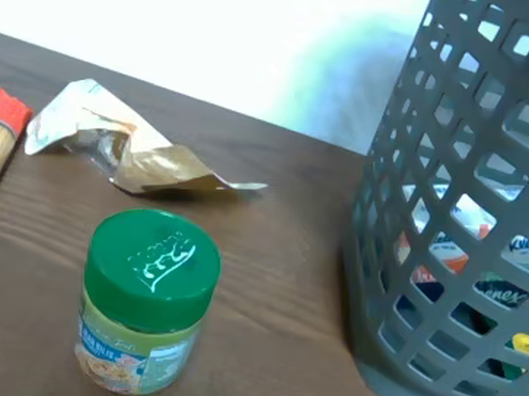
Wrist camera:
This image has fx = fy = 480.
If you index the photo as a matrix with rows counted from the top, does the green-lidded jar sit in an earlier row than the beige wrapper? no
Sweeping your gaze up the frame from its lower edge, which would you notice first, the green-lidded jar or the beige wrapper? the green-lidded jar
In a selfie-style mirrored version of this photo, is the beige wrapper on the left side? no
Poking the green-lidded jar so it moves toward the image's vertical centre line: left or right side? left
